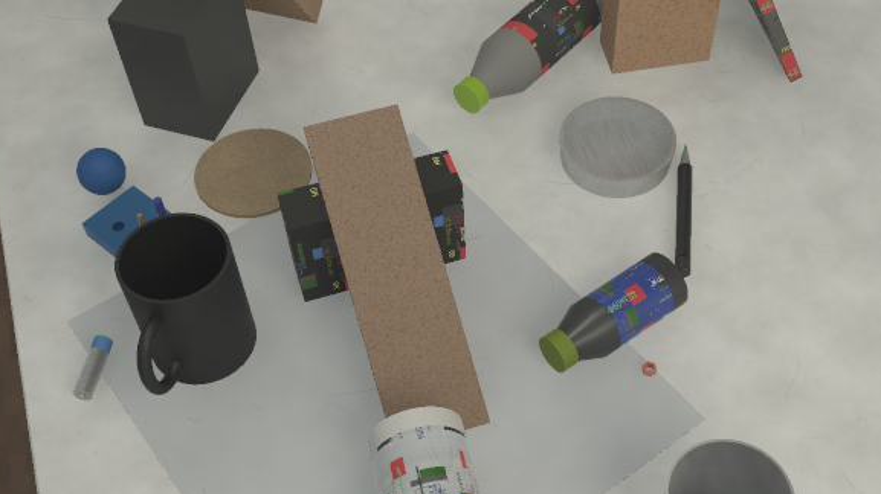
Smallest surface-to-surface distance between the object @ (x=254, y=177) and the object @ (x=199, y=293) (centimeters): 8.3
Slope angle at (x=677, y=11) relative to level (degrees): 90
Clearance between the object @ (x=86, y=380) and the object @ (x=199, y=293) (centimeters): 2.8
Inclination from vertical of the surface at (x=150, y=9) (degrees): 90
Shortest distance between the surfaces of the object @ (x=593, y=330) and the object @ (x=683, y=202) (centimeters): 2.0
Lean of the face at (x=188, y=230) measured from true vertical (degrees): 0
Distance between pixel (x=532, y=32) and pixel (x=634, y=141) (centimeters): 13.1
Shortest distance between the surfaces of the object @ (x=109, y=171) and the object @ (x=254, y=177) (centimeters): 5.6
